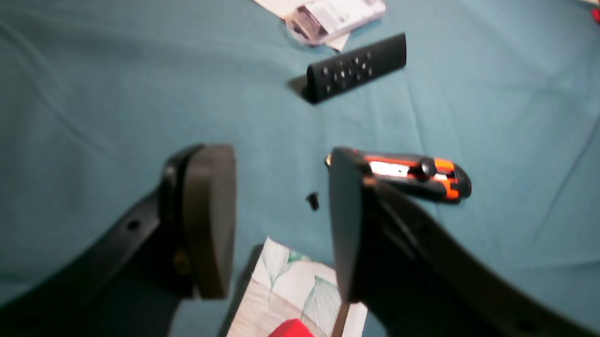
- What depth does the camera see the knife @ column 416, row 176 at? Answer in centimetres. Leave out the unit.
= 36.7
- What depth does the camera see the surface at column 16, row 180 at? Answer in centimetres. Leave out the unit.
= 24.3
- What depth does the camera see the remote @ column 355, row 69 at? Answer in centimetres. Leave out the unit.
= 40.0
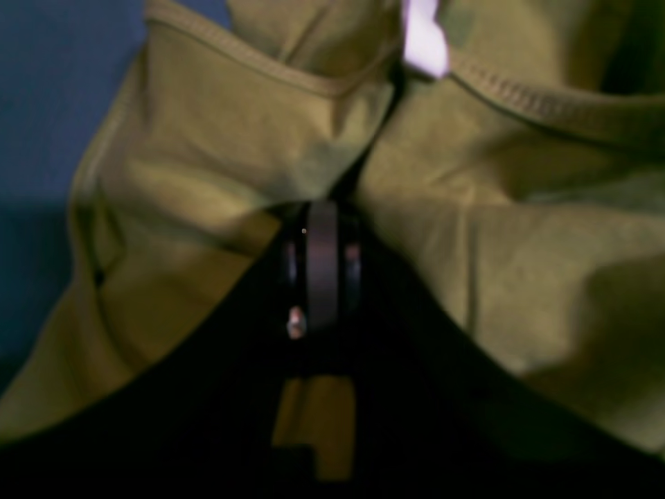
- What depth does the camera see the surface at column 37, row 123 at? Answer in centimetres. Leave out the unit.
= 17.5
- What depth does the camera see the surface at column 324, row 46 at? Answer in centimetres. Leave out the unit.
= 13.1
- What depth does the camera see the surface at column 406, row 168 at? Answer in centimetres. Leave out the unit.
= 11.6
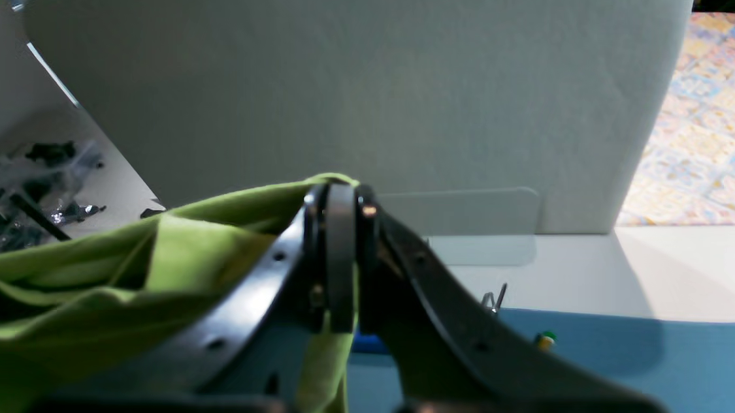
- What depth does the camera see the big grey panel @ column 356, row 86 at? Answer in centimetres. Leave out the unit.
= 42.9
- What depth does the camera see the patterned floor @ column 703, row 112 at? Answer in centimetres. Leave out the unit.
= 70.4
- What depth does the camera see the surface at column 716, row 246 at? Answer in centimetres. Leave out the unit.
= 48.9
